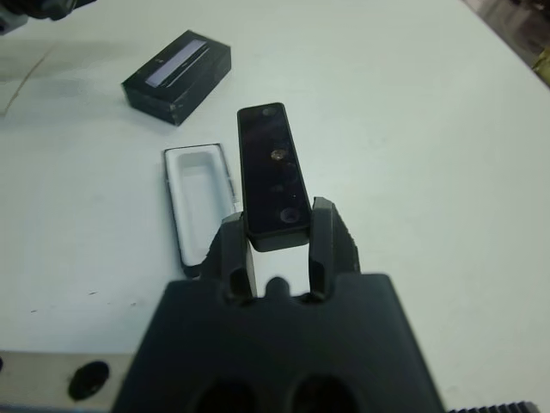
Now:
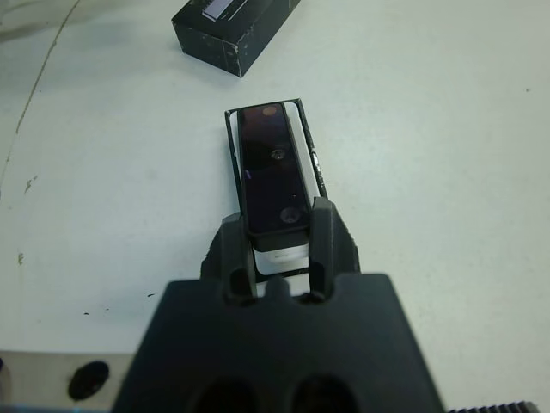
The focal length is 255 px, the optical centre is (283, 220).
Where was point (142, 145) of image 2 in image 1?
[91, 176]
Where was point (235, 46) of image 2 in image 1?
[171, 105]
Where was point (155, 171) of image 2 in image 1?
[101, 196]
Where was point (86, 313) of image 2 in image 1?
[33, 311]
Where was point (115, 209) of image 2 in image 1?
[65, 226]
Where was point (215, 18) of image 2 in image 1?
[155, 85]
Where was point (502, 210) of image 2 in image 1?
[366, 218]
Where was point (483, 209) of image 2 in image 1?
[353, 218]
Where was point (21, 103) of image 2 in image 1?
out of view
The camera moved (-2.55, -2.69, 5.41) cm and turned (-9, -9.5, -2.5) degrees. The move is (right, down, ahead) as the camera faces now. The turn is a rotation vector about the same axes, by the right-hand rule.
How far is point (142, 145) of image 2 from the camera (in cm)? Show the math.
Match in image 1: (91, 176)
Lens distortion: small
Corrected for the turn = (91, 176) rotated by (9, 9.5, 2.5) degrees = (147, 133)
Shift in y = 133 - 145 = -12 px
Pixels from centre = 133 - 220 = -87 px
Depth = (focal length * move down - pixels from centre * move ahead) / shift = (255 * (-2.69) - (-87) * 5.41) / (-12) = (-685.95 - (-470.67)) / (-12) = -215.28 / (-12) = 17.9 cm
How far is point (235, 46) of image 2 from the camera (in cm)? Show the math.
Match in image 1: (171, 105)
Lens distortion: small
Corrected for the turn = (171, 105) rotated by (9, 9.5, 2.5) degrees = (217, 57)
Shift in x = 217 - 235 = -18 px
Pixels from centre = 217 - 283 = -66 px
Depth = (focal length * move right - pixels from centre * move ahead) / shift = (255 * (-2.55) - (-66) * 5.41) / (-18) = (-650.25 - (-357.06)) / (-18) = -293.19 / (-18) = 16.3 cm
